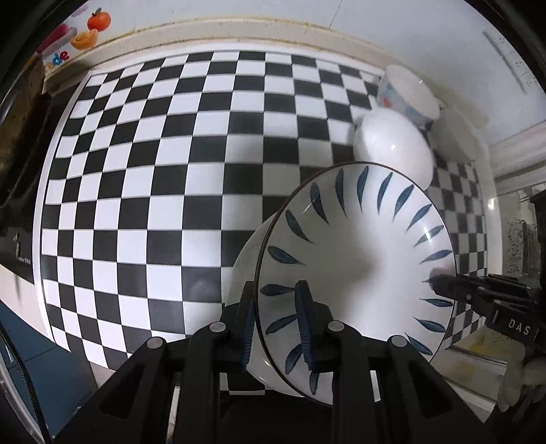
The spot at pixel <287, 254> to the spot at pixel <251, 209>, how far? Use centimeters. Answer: 10.2
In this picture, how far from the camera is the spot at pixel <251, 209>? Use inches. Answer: 8.7
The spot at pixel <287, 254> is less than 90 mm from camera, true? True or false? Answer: false
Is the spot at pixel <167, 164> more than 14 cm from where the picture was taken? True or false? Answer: true
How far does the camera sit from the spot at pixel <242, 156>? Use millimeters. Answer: 225
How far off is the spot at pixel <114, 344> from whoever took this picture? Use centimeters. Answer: 17.5
